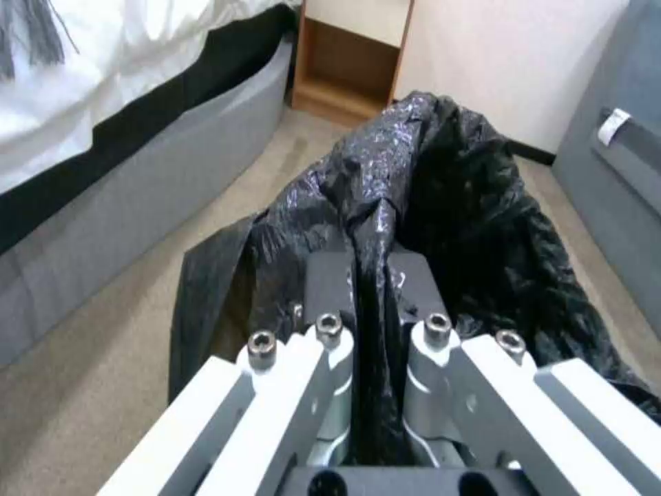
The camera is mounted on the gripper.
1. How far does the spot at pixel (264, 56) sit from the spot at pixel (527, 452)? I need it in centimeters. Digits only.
117.1
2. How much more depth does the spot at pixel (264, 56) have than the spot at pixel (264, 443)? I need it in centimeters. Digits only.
103.1
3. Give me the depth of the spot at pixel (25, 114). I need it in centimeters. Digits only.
32.0
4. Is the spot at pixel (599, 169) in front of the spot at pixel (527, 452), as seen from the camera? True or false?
False
